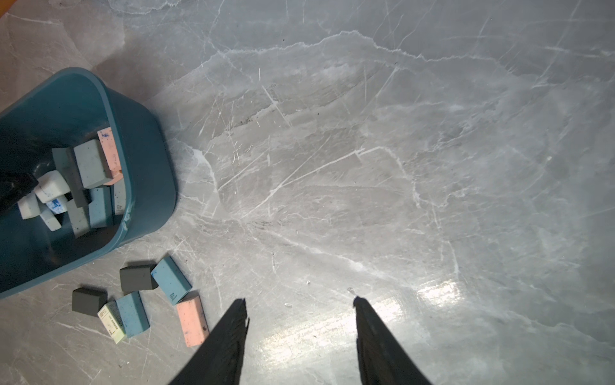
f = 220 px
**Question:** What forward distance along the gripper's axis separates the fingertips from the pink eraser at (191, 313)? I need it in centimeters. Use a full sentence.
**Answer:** The forward offset of the pink eraser at (191, 313) from the gripper's fingertips along the gripper's axis is 8.8 centimetres.

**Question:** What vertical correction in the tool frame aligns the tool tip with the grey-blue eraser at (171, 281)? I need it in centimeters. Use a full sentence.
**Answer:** The TCP, moving up or down in the gripper's frame to center on the grey-blue eraser at (171, 281), needs to go 10.4 centimetres down.

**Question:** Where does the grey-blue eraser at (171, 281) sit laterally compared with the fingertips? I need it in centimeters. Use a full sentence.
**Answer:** Relative to the jaws, the side-to-side position of the grey-blue eraser at (171, 281) is 14.4 centimetres to the left.

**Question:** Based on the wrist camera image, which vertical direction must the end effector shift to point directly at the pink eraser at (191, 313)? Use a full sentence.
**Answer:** To face the pink eraser at (191, 313) head-on, the arm should shift in its camera frame down.

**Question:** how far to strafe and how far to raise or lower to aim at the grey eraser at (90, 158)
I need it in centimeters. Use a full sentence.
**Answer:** Pointing the fingers straight at the grey eraser at (90, 158) calls for a shift of 22.7 centimetres to the left and 1.1 centimetres up.

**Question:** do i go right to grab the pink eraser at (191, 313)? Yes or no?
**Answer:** no

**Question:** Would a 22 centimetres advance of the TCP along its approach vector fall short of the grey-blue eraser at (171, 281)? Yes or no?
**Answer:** no

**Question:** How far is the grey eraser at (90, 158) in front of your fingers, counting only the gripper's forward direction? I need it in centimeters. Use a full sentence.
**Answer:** The approach-axis offset between the TCP and the grey eraser at (90, 158) is 15.5 centimetres.

